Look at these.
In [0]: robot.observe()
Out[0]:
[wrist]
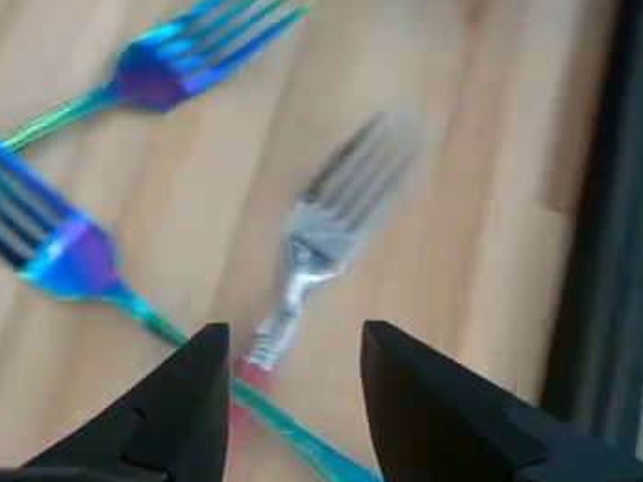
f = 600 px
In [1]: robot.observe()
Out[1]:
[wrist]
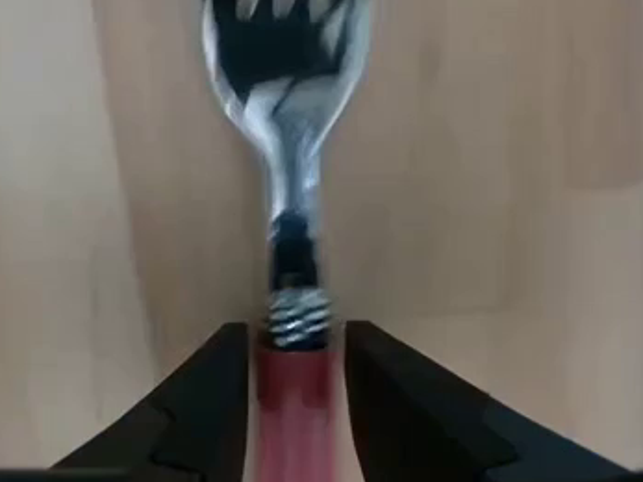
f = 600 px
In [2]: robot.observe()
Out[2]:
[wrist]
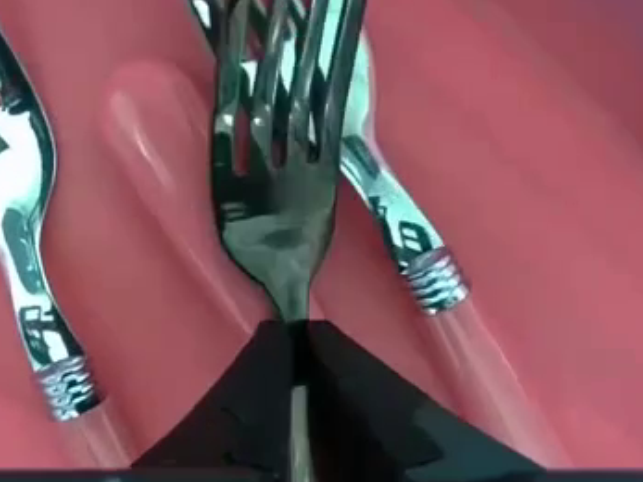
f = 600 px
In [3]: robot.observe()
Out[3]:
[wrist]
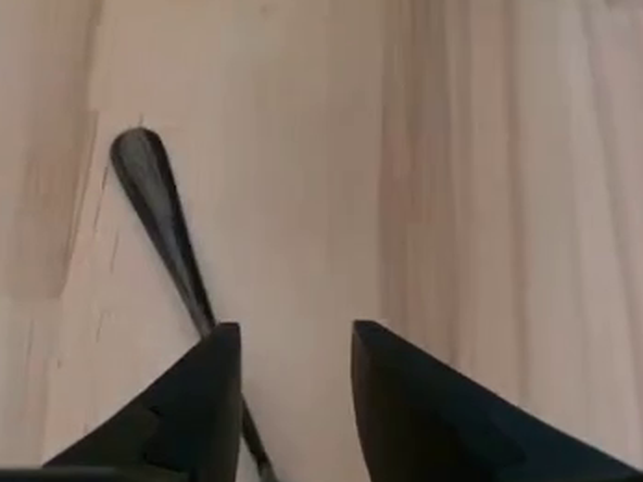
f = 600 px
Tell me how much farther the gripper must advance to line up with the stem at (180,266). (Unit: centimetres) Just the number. 10.0
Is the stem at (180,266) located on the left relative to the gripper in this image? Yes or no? Yes
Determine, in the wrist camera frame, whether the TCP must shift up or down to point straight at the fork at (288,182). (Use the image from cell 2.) up
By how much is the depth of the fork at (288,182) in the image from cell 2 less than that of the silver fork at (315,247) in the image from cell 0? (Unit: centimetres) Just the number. 10.0
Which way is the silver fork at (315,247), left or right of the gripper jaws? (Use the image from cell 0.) right
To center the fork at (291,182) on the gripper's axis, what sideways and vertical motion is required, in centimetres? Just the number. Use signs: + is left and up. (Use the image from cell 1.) [+0.3, +3.0]
